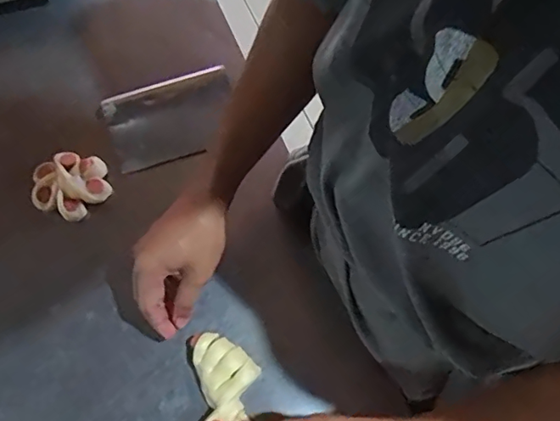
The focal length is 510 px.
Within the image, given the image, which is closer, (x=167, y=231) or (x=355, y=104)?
(x=355, y=104)

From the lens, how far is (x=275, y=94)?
449mm

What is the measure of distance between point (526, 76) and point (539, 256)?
10.1 cm

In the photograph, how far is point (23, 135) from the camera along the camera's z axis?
645 millimetres

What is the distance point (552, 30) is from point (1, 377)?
0.547 m

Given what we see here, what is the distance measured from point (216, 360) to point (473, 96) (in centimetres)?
34.5

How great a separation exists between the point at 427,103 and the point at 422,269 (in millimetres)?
118

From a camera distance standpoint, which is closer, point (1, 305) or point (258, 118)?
point (258, 118)

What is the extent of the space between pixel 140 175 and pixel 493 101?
1.430ft

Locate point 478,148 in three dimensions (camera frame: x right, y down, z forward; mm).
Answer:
(99, -31, 254)

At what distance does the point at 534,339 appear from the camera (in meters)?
0.335

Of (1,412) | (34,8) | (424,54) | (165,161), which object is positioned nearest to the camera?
(424,54)

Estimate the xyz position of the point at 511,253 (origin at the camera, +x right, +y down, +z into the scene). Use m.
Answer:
(0.130, 0.024, 0.284)

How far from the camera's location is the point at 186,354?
0.507m

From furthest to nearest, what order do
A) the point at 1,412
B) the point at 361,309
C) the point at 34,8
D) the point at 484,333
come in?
the point at 34,8
the point at 1,412
the point at 361,309
the point at 484,333

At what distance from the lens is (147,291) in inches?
17.97

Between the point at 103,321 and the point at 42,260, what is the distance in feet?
0.320

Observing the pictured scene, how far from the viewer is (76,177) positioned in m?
0.559

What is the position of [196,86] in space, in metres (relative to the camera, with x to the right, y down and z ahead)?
(-0.100, -0.148, 0.604)

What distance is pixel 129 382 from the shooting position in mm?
507

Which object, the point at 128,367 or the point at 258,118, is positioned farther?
the point at 128,367

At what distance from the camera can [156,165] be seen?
58.8 centimetres

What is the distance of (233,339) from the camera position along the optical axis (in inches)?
20.47
